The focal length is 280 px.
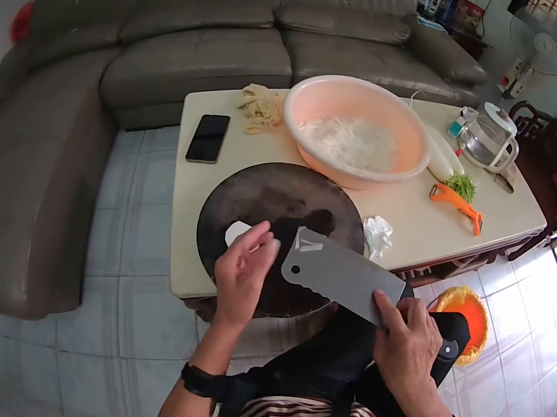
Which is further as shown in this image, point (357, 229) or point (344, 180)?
point (344, 180)

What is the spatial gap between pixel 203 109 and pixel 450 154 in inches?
27.97

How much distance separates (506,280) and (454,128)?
93.6 centimetres

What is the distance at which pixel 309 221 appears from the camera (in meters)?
0.52

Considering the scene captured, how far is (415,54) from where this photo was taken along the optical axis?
1.22m

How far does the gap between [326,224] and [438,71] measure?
1235 mm

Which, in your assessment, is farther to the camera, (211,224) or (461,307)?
(461,307)

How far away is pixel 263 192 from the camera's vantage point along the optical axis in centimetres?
54.0

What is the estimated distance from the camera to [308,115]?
2.246ft

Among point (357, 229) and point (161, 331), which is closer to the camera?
point (357, 229)

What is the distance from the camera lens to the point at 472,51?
145.9 cm

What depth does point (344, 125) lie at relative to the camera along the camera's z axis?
26.97 inches

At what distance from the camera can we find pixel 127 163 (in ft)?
3.92

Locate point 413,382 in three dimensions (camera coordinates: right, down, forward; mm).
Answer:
(153, 205, 247)

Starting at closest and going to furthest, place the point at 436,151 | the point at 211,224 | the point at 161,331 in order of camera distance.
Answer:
the point at 211,224, the point at 436,151, the point at 161,331

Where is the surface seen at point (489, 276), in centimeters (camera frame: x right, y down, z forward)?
(107.7, 35.1, 108.0)

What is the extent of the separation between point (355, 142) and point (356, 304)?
45.9 centimetres

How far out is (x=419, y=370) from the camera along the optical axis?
25.1 centimetres

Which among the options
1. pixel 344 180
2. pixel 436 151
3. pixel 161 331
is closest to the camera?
pixel 344 180

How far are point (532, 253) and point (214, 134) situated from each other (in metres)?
2.00

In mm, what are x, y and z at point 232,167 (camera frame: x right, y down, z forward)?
(-101, -90, 596)

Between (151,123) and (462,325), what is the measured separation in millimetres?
1387

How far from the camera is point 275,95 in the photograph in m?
0.72
